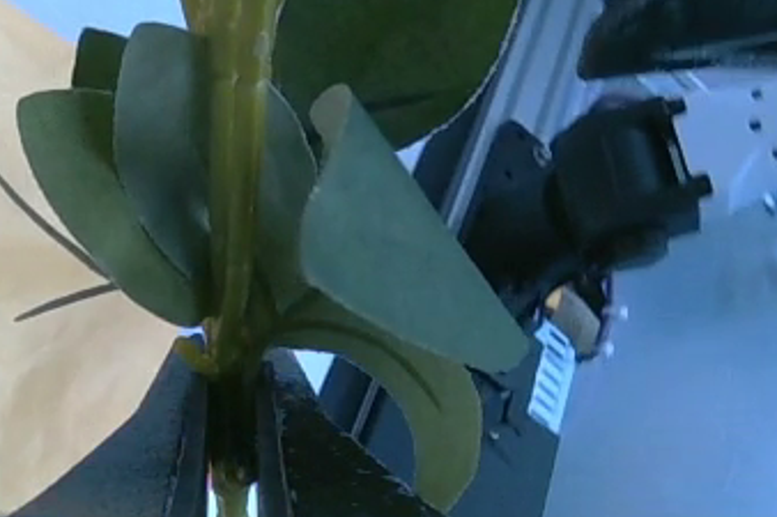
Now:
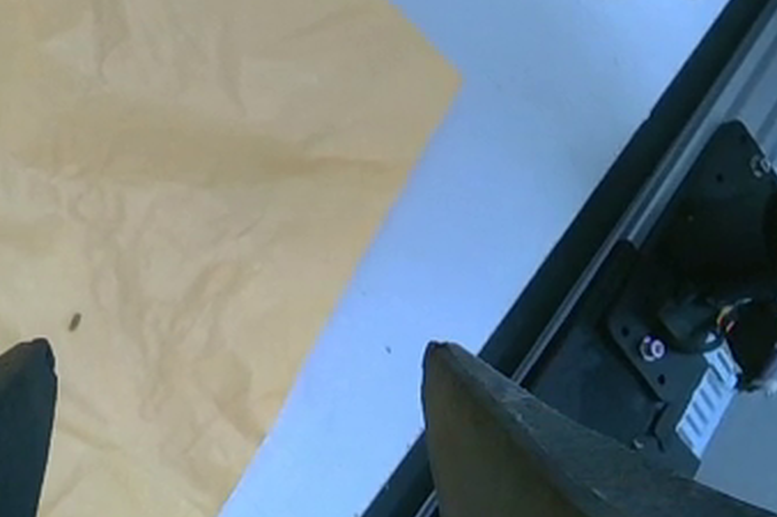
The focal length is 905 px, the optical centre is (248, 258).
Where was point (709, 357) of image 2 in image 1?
[542, 337]
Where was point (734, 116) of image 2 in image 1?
[509, 115]
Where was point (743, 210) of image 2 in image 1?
[530, 202]
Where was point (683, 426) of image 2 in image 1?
[534, 407]
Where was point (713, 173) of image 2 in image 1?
[502, 171]
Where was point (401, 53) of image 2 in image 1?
hidden
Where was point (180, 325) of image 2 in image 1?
[15, 434]
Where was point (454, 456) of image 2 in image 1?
on the gripper
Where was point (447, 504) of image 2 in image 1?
on the gripper
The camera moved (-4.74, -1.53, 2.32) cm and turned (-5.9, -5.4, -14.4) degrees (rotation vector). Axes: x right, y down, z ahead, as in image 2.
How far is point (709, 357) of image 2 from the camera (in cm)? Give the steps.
In image 1: (542, 337)
Lens distortion: small
With the camera's turn undone = (542, 337) rotated by (5.9, 5.4, 14.4) degrees = (618, 329)
Disparity in x = 618 − 709 = -91 px
Pixels from centre = 618 − 248 = 370 px
Depth = (focal length × move right − pixels from centre × move ahead) ÷ disparity = (905 × (-4.74) − 370 × 2.32) ÷ (-91) = (-4289.7 − 858.4) ÷ (-91) = -5148.1 ÷ (-91) = 56.6 cm
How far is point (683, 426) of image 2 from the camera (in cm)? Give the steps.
In image 1: (534, 407)
Lens distortion: small
With the camera's turn undone = (534, 407) rotated by (5.9, 5.4, 14.4) degrees = (589, 395)
Disparity in x = 589 − 683 = -94 px
Pixels from centre = 589 − 248 = 341 px
Depth = (focal length × move right − pixels from centre × move ahead) ÷ disparity = (905 × (-4.74) − 341 × 2.32) ÷ (-94) = (-4289.7 − 791.12) ÷ (-94) = -5080.82 ÷ (-94) = 54.1 cm
